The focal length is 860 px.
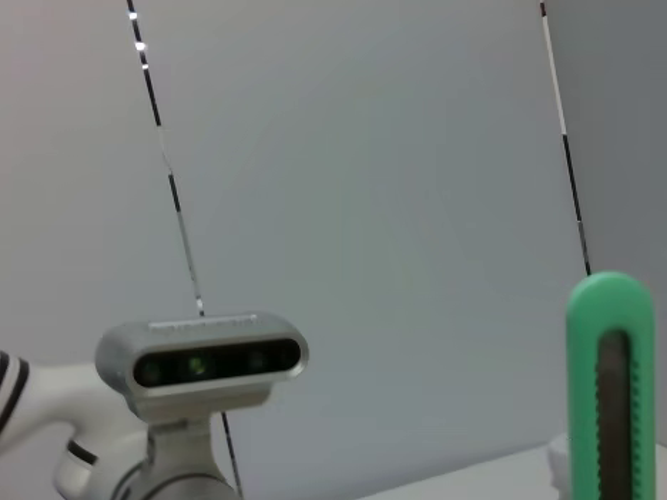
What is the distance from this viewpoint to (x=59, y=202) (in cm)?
82.1

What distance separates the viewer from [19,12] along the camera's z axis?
2.632 ft

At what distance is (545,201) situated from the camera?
0.90 m

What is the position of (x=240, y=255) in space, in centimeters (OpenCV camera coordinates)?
(-9.2, 0.6, 85.6)

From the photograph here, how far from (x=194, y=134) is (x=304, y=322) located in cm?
21.3

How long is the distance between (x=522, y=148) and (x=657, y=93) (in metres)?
0.19

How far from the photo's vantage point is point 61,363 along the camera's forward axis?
2.734 feet

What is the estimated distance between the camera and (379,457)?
0.89 m

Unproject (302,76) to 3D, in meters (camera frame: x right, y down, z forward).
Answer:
(-0.030, -0.171, 0.857)

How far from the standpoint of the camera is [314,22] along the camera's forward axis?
856mm

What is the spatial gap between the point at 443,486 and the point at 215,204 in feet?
1.18

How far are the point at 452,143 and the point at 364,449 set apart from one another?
329 mm

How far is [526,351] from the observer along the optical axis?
90.7 cm

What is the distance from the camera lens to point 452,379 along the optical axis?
896 millimetres
